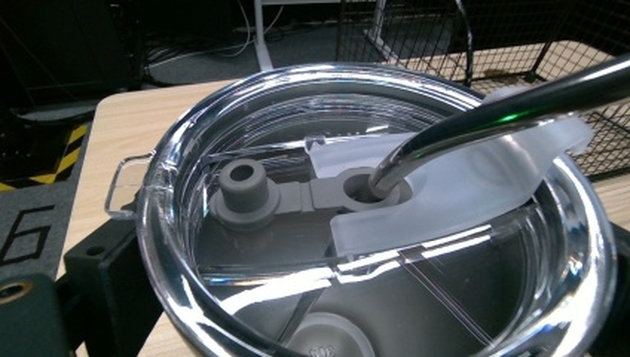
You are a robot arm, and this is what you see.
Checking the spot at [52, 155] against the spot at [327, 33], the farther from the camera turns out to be the spot at [327, 33].
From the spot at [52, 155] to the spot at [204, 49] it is 1.04 m.
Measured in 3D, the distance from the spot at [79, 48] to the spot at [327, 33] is 1.42 m.
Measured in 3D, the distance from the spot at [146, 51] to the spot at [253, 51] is 0.61 m.
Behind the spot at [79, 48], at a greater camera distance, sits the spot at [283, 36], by 0.77 m.
